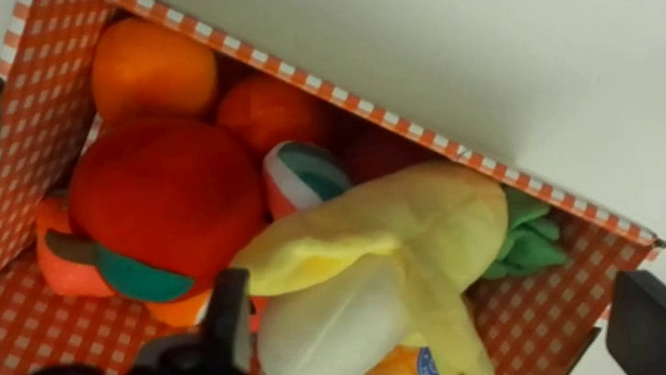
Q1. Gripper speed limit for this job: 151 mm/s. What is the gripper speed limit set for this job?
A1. 151 mm/s

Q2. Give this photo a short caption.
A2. Plush toy fruit in a checked box

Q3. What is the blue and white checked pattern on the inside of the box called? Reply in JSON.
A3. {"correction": "The checked pattern inside the box is red and white, not blue and white.", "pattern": "gingham"}

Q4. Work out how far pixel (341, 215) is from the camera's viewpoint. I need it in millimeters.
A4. 242

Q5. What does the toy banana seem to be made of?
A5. It seems to be made of soft, plush fabric with stuffing inside.

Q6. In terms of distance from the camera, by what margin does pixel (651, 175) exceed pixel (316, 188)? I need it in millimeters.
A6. 103

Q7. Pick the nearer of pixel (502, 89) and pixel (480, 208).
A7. pixel (480, 208)

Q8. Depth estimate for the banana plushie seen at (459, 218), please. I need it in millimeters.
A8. 264

